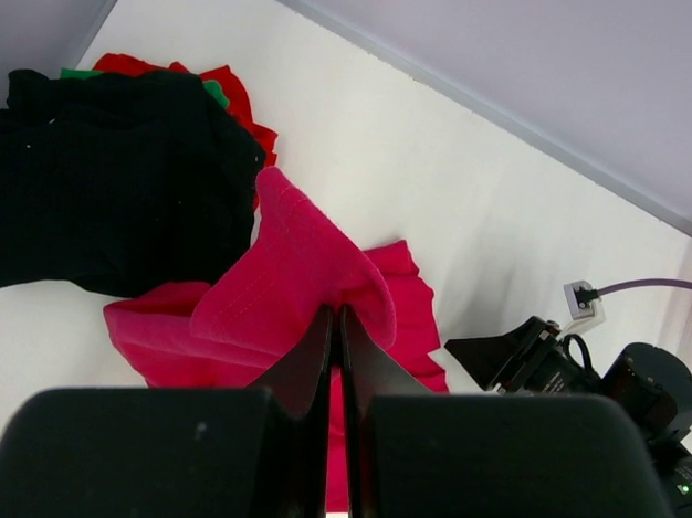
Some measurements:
**Looking at this photo, what's the depth of the spot at pixel (334, 307)?**
5.7 inches

**What is the distance between the camera and the spot at pixel (270, 241)?**
6.2 inches

**Quick one: how much further out is the spot at pixel (586, 247) than the spot at pixel (242, 308)?**
19.0 inches

**Estimate depth: the spot at pixel (673, 245).**
27.1 inches

**quick q: the spot at pixel (546, 20) under 31 inches from the cam? Answer yes or no.**
yes

